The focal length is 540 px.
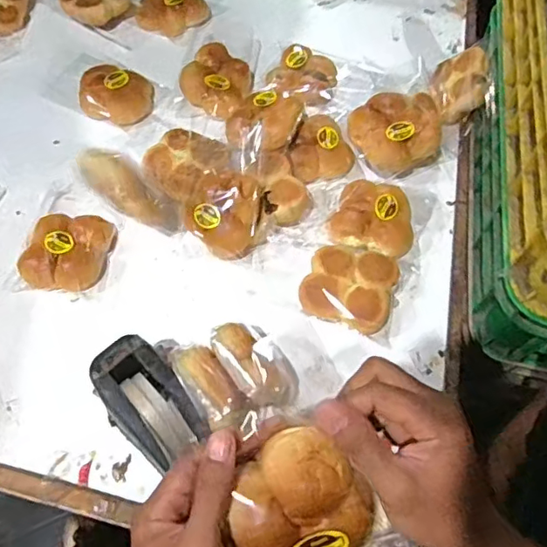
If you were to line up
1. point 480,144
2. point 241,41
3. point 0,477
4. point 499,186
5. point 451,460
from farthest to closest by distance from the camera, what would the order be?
1. point 241,41
2. point 480,144
3. point 499,186
4. point 0,477
5. point 451,460

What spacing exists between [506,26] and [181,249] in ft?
1.861

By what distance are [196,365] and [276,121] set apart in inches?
14.20

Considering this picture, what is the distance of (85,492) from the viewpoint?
0.610 metres

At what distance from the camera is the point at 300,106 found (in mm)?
759

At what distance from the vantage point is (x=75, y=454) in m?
0.640

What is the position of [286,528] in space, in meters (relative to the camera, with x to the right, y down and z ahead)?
(0.008, 0.158, 0.356)

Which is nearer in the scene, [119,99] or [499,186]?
[499,186]

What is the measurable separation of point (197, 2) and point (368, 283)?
0.616 metres

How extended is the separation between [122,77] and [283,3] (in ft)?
1.205

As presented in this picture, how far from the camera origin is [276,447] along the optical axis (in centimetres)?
35.6

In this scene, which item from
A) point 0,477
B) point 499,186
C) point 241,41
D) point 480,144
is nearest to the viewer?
point 0,477

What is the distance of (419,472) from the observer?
0.336 m

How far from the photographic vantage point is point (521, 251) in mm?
591

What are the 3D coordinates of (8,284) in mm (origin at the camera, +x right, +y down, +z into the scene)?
(-354, 14, 723)

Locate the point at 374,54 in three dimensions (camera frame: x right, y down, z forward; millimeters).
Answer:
(178, -384, 919)

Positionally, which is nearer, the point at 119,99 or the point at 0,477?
the point at 0,477

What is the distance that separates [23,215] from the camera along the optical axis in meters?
0.767

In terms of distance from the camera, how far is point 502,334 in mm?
696

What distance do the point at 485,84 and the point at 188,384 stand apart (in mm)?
584

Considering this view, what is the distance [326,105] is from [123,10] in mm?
400

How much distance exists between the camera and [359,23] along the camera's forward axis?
959 mm

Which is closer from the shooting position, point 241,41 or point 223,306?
point 223,306
